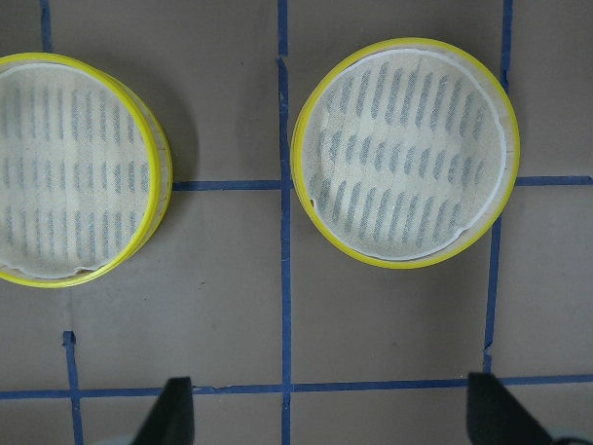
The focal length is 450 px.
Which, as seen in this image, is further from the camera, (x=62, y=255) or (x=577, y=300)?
(x=577, y=300)

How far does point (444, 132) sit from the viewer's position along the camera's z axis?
0.47 metres

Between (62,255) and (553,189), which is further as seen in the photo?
(553,189)

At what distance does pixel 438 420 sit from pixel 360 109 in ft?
1.25

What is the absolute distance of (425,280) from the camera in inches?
20.62

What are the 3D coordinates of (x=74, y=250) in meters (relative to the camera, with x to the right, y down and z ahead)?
(-0.230, 0.029, 0.468)

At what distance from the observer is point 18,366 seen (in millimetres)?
517

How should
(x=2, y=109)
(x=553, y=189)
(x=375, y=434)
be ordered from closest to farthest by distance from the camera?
(x=2, y=109), (x=553, y=189), (x=375, y=434)

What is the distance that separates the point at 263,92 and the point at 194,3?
0.11 meters

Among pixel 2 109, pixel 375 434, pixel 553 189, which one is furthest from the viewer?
pixel 375 434

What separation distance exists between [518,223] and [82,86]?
488 mm

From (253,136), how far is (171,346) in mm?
257

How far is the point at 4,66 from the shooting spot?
0.41 meters

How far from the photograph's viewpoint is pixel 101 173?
0.46 m

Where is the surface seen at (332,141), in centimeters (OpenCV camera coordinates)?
(3.7, -8.4, 47.0)

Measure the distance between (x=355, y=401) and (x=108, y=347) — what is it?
0.971 feet

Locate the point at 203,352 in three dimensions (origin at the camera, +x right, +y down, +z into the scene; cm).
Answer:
(-10.8, 15.0, 52.4)

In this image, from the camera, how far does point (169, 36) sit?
0.47 metres

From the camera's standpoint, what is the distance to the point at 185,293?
0.51 metres

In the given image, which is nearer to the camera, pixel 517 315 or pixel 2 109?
pixel 2 109

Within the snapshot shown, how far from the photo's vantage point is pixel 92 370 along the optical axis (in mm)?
522

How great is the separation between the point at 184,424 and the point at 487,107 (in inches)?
17.24

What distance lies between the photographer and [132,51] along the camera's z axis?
470 mm
